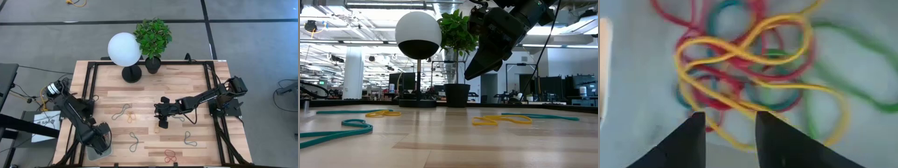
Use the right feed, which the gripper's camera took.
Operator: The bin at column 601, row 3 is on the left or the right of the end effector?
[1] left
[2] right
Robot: 1
